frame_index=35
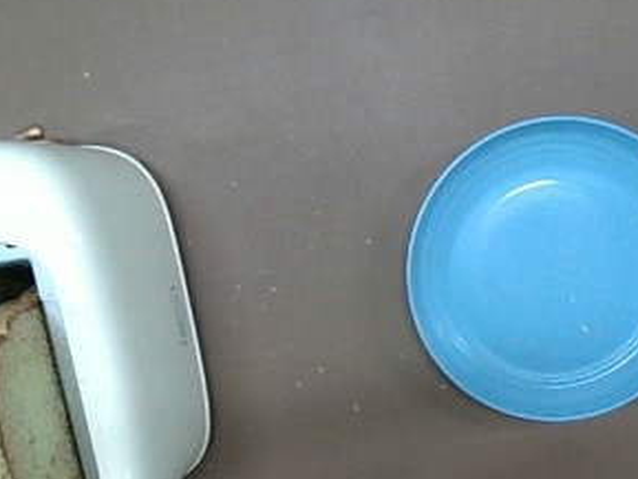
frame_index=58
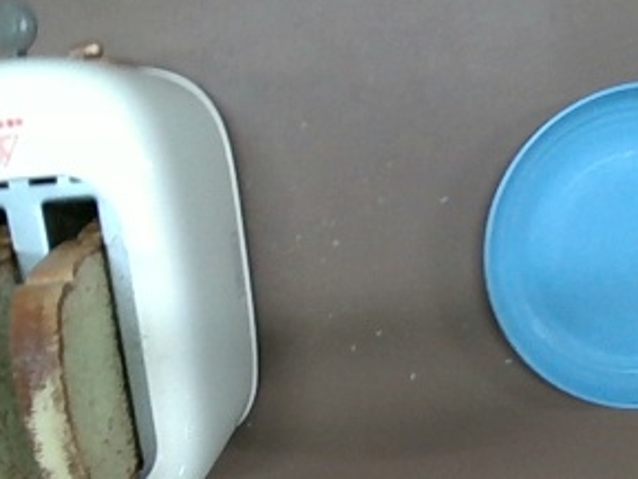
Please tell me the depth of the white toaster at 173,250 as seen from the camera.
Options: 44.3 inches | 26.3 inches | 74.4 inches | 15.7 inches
15.7 inches
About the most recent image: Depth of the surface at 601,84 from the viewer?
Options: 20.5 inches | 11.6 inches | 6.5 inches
20.5 inches
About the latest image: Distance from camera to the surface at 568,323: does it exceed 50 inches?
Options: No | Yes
No
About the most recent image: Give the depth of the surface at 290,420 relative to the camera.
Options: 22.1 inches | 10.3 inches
22.1 inches
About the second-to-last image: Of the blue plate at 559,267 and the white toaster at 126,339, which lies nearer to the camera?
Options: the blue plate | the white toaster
the white toaster
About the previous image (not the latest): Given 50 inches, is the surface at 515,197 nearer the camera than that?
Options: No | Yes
Yes
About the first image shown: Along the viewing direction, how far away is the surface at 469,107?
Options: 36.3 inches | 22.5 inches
22.5 inches
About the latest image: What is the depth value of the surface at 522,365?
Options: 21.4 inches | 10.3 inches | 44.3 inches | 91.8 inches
21.4 inches
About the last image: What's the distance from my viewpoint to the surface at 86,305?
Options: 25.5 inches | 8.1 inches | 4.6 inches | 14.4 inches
14.4 inches
